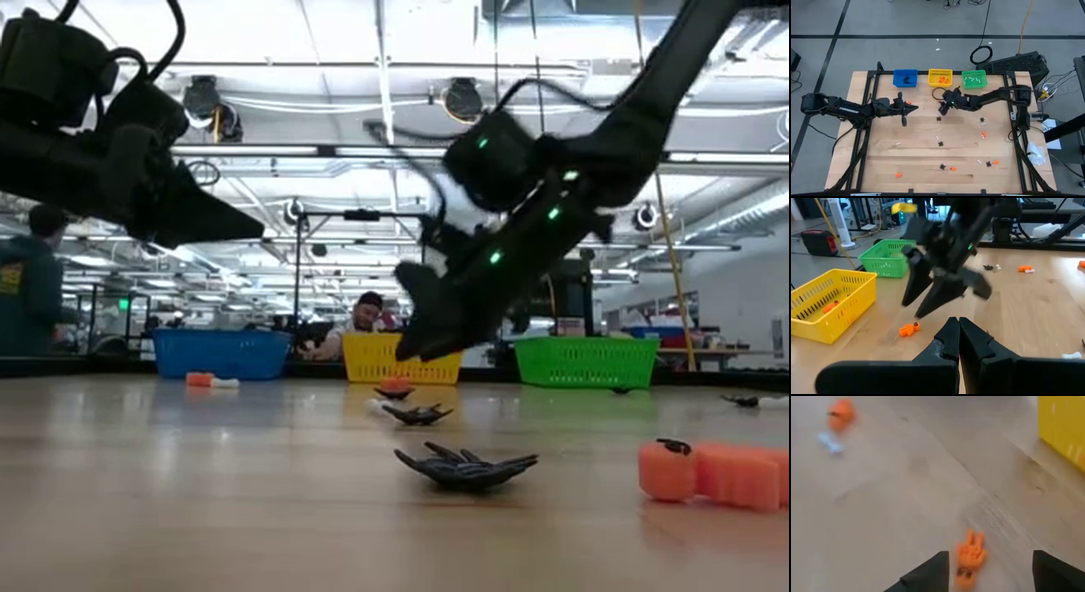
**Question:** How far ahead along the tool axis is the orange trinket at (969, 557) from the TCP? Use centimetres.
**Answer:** 2.5 centimetres

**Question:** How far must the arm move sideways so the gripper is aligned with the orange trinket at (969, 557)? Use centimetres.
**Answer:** left by 0.9 centimetres

